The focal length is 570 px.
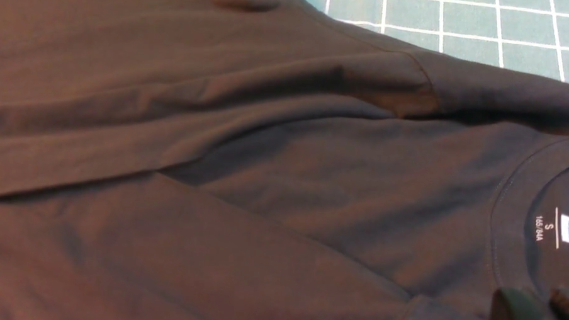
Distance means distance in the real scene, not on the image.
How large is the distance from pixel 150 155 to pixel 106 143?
3.1cm

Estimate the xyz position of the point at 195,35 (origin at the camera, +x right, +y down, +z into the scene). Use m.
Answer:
(-0.067, -0.095, 0.449)

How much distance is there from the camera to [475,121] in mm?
409

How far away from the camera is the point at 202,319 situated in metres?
0.33

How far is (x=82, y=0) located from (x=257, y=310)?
28.6 centimetres

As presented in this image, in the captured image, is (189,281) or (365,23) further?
(365,23)

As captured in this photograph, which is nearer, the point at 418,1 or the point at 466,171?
the point at 466,171

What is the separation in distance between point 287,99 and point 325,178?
0.225ft

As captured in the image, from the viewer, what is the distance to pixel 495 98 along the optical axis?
411 mm

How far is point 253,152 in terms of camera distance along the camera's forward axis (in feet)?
1.29

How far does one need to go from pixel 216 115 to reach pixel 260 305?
5.52 inches

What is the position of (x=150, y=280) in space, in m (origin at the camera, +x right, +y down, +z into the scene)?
(-0.079, 0.071, 0.345)

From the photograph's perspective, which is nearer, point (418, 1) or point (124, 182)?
point (124, 182)

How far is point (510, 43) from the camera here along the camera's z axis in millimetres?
459

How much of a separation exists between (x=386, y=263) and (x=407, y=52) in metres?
0.17

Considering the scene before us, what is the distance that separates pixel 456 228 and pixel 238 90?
18.1cm

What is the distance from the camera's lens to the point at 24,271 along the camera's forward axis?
348 millimetres

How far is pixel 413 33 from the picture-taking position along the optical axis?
0.46 m

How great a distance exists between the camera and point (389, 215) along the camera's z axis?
36.8 centimetres

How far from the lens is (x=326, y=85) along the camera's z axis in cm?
42.2

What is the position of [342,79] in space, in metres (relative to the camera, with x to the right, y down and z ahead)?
(0.043, -0.060, 0.423)
